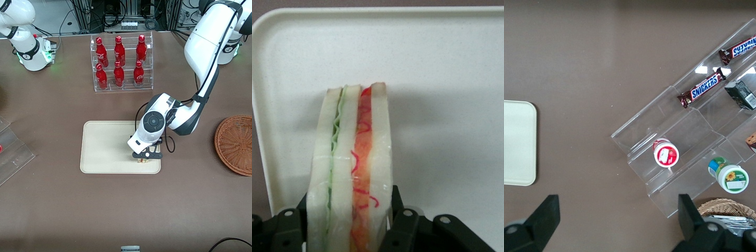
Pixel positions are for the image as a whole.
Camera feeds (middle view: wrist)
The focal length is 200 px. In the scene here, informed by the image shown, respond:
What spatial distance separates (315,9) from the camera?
0.143 m

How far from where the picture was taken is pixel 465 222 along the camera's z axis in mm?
207

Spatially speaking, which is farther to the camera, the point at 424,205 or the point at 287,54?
the point at 424,205

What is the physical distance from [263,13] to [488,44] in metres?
0.177

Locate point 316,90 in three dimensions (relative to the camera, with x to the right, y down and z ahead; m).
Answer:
(-0.049, -0.028, 0.162)

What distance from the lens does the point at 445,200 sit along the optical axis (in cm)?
19.8

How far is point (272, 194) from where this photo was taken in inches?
6.87

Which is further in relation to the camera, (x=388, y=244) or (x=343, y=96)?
(x=343, y=96)

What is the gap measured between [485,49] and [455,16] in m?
0.037

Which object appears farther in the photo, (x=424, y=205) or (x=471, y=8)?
(x=424, y=205)

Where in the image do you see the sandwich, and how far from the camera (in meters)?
(350,168), 0.115 meters

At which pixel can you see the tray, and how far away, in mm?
(463, 105), 178 mm

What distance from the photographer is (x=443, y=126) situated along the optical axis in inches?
7.09

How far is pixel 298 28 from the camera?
150 millimetres

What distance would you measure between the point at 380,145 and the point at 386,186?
2.4 cm

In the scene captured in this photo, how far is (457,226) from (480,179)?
11.2 centimetres

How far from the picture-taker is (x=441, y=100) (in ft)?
0.572

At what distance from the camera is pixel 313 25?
0.151m

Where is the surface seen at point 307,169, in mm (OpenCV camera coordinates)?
(-62, 39, 176)
